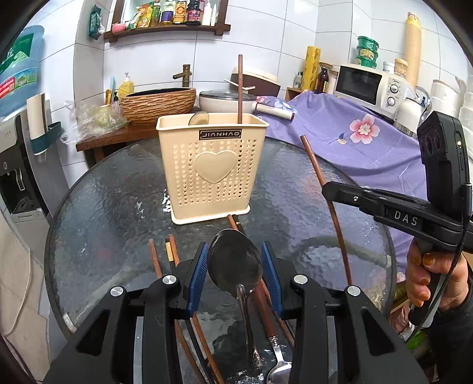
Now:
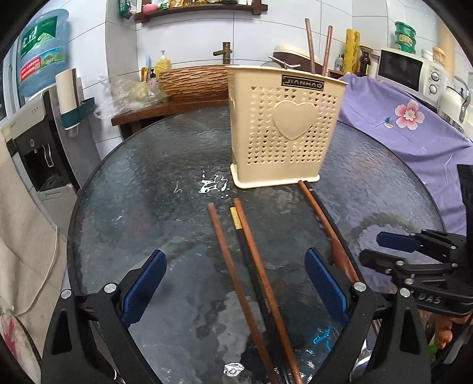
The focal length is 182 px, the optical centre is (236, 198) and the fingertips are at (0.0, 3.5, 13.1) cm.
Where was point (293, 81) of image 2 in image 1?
[210, 134]
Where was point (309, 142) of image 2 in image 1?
[233, 182]
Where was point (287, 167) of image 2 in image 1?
[215, 205]
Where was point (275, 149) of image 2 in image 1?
[201, 192]
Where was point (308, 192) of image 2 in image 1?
[235, 225]
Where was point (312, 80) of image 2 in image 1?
[228, 130]
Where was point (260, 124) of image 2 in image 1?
[184, 173]
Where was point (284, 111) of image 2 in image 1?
[204, 161]
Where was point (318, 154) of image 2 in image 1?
[243, 191]
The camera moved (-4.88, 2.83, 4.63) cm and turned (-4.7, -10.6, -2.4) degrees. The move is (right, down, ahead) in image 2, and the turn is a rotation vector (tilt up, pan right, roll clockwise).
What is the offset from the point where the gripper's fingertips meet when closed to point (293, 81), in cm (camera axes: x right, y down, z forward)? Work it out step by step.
Same point in image 1: (210, 134)
Lens distortion: too large to triangulate
Depth by eye ≈ 15.2 cm
Right of the camera ≈ 5.9 cm
Down from the camera ≈ -12.2 cm
Offset = (right, down, depth) - fingertips = (5.9, -12.2, 15.2) - (0.0, 3.5, 13.1) = (5.9, -15.7, 2.1) cm
Would closing now pinch that exact spot? no
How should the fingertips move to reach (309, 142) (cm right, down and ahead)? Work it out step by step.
Same point in image 1: (233, 182)
Lens distortion: too large to triangulate
Depth by eye ≈ 21.2 cm
Right of the camera ≈ 9.4 cm
Down from the camera ≈ -7.2 cm
Offset = (right, down, depth) - fingertips = (9.4, -7.2, 21.2) - (0.0, 3.5, 13.1) = (9.4, -10.7, 8.1) cm
Would closing now pinch that exact spot? no
